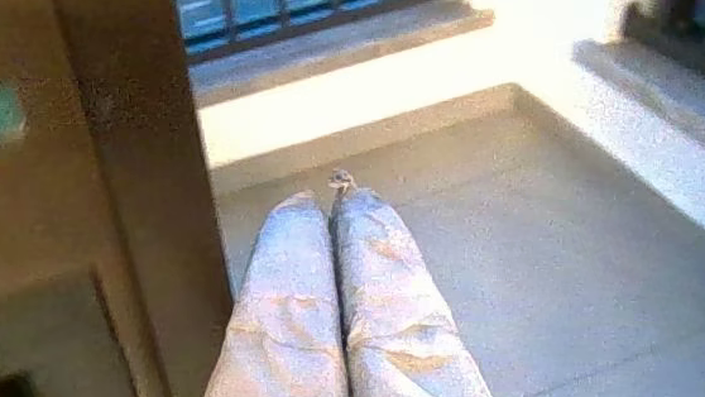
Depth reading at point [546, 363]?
Looking through the camera, point [546, 363] is about 5.0 feet away.
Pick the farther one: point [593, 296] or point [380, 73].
For point [593, 296] versus point [380, 73], the deeper object is point [380, 73].
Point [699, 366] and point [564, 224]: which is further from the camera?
Given point [699, 366] and point [564, 224], the farther one from the lens is point [564, 224].
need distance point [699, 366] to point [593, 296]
The actual distance between point [699, 366] and point [593, 296] is close to 0.7 feet.
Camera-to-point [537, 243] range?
The camera's distance to point [537, 243] comes out to 5.8 feet.
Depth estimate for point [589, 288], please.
Point [589, 288] has a depth from the camera of 5.5 feet.
